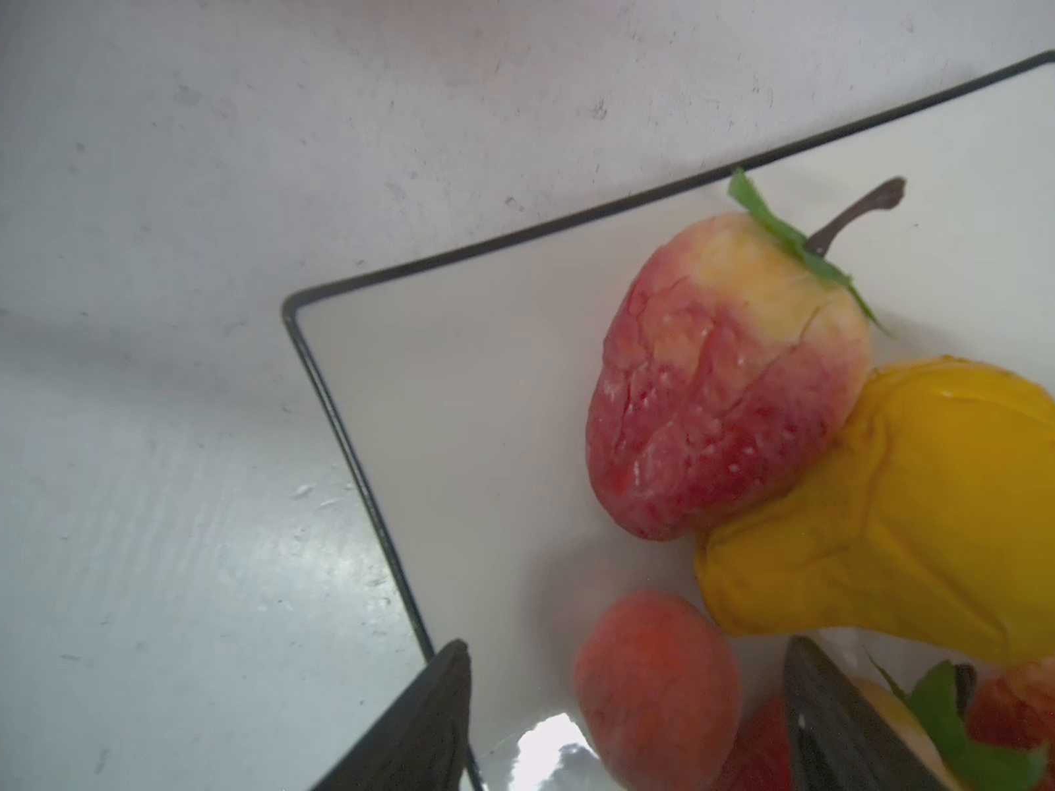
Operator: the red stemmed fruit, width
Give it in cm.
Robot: approx. 5.1 centimeters
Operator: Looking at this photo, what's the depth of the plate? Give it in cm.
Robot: approx. 12.8 centimeters
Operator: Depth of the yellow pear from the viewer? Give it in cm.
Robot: approx. 8.2 centimeters
